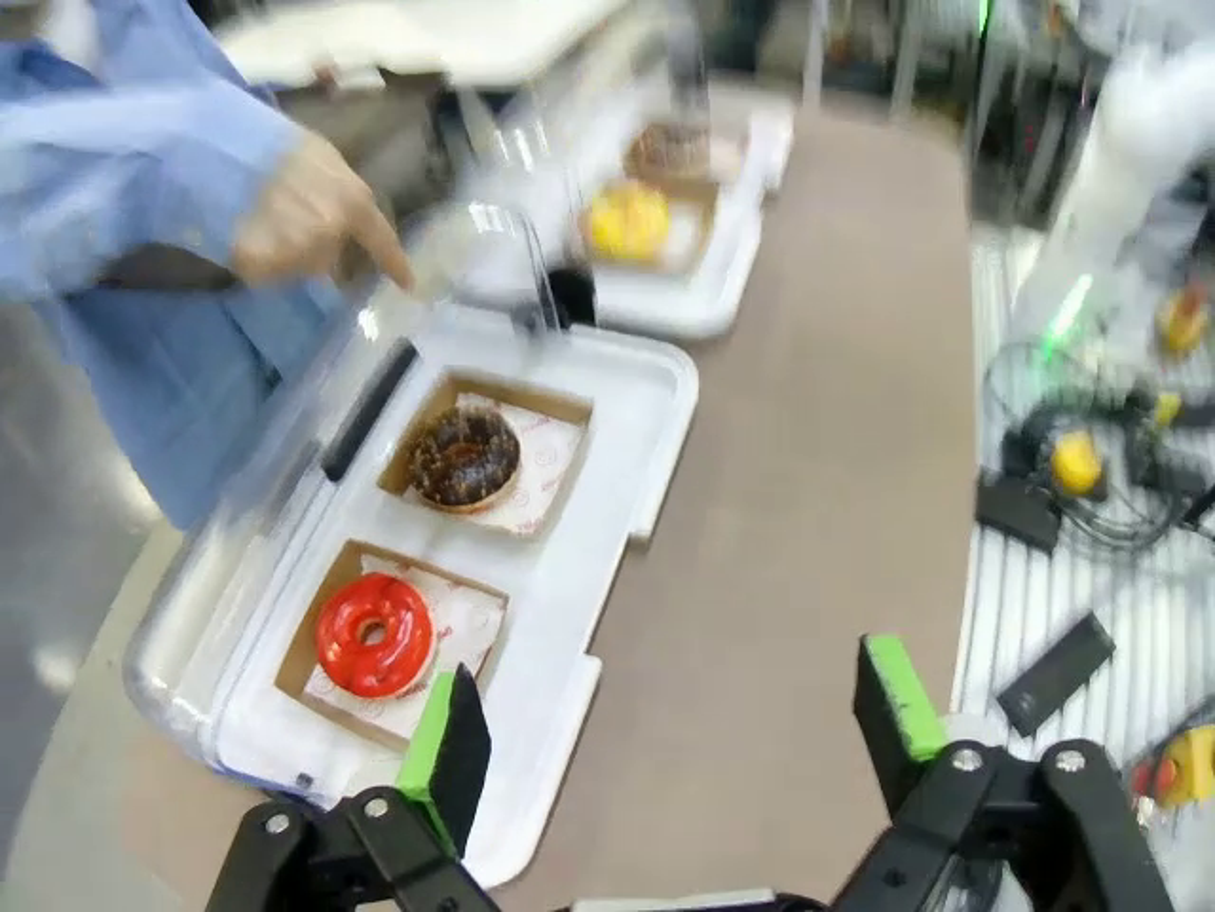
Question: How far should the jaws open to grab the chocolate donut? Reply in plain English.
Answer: The span of the chocolate donut from edge to edge is 9.2 cm.

